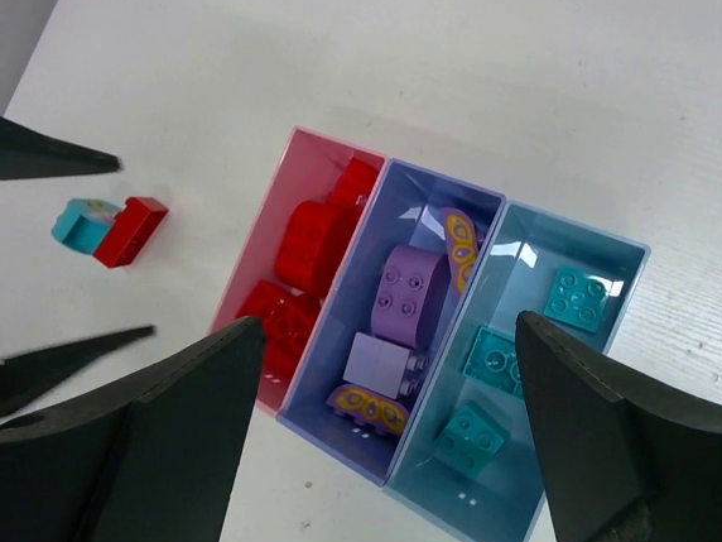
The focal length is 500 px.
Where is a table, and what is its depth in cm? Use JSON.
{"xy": [505, 54], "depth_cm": 35.4}
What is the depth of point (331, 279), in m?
0.344
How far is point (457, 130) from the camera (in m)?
0.357
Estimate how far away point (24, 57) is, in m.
0.596
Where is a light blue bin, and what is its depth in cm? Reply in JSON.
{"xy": [576, 235], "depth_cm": 26.5}
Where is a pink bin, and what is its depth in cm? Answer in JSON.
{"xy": [332, 143], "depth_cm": 31.1}
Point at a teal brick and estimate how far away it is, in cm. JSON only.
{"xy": [86, 222], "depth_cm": 40.4}
